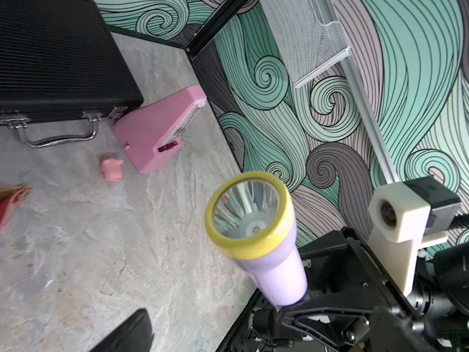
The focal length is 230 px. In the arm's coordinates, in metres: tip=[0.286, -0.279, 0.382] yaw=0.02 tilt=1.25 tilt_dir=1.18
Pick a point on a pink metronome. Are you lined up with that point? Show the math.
Pink metronome: pixel (158, 134)
Going straight down, the gripper lands at: (43, 337)
Offset right in the image ~ 0.026 m
Offset up in the image ~ 0.304 m
Image right, in the arm's axes = (cos(yaw), sin(yaw)) = (cos(0.02), sin(0.02)) = (1.000, 0.020)
Image up, in the arm's axes = (-sin(yaw), cos(yaw)) = (-0.020, 1.000)
Move = offset right * image right + offset up * image up = 0.026 * (1.000, 0.020) + 0.304 * (-0.020, 1.000) = (0.020, 0.305) m
New position = tip + move = (0.286, -0.279) + (0.020, 0.305) = (0.306, 0.026) m
Distance to move = sqrt(0.020**2 + 0.305**2) = 0.306 m
Lined up (within 0.02 m)? 0.306 >= 0.02, so no
